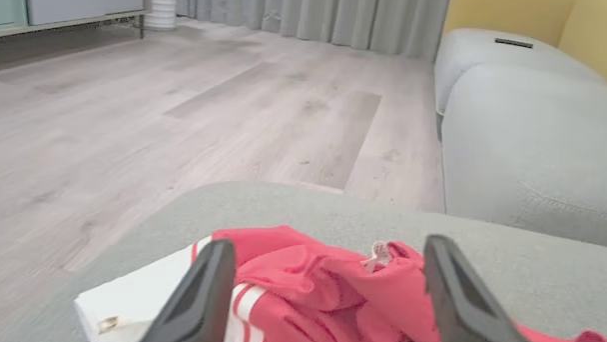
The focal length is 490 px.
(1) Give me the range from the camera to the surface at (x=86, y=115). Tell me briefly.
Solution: 169.7 centimetres from the camera.
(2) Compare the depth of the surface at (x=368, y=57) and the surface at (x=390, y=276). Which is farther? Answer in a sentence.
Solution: The surface at (x=368, y=57) is further away.
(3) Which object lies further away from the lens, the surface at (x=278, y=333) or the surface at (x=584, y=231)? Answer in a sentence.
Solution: I think the surface at (x=584, y=231).
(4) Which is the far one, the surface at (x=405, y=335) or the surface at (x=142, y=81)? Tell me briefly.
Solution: The surface at (x=142, y=81), by depth.
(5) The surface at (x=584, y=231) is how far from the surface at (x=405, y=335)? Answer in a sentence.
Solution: The distance is about 52.6 centimetres.
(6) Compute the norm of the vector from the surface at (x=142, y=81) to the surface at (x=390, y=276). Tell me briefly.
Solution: roughly 209.8 centimetres
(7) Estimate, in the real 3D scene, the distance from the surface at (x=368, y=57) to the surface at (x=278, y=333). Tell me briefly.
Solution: Looks like 340.2 centimetres.
